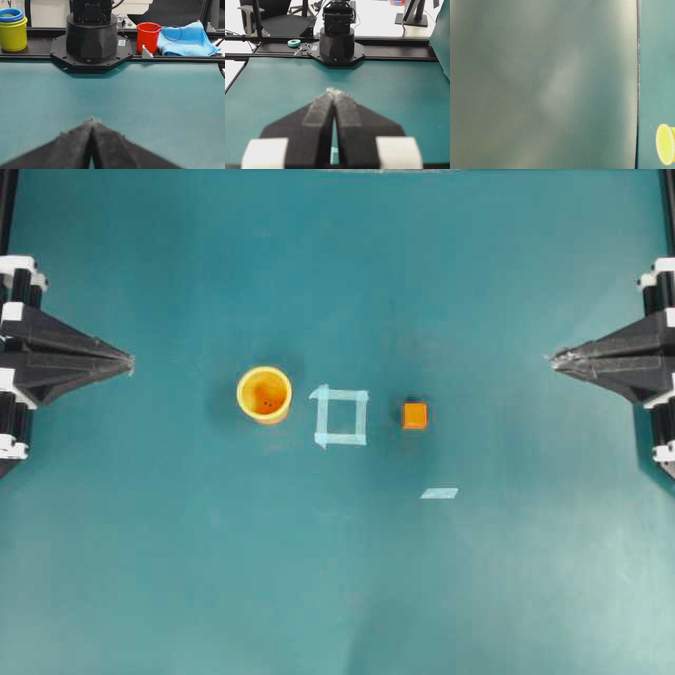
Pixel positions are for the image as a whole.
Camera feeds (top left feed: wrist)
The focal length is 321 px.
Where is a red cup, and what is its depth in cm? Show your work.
Location: (148, 36)
Edge pixels: (137, 37), (157, 37)
Size in the image = 157 − 137 = 20 px
Real size ≈ 5.7 cm
Distance = focal length × real size / size in the image = 321 × 5.7 / 20 = 91.5 cm
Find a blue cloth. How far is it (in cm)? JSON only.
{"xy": [186, 39], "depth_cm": 95.8}
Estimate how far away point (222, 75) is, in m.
0.813
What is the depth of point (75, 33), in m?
0.787
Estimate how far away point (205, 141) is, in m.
0.570
